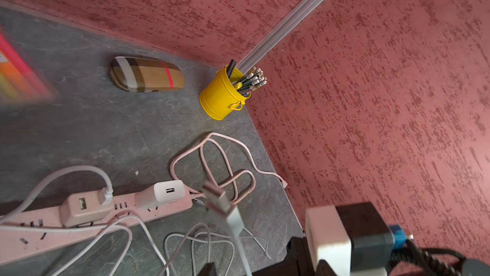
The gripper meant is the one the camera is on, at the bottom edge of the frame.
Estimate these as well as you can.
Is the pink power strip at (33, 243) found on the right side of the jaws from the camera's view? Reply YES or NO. NO
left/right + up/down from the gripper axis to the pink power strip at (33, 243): It's 250 mm to the left and 83 mm down in the gripper's frame.
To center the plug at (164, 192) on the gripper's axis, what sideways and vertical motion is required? The sideways and vertical offset from the gripper's axis to the plug at (164, 192) is 146 mm to the left and 80 mm down.
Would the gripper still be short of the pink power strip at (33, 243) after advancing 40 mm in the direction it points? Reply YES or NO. YES
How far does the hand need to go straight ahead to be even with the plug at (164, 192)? 169 mm.
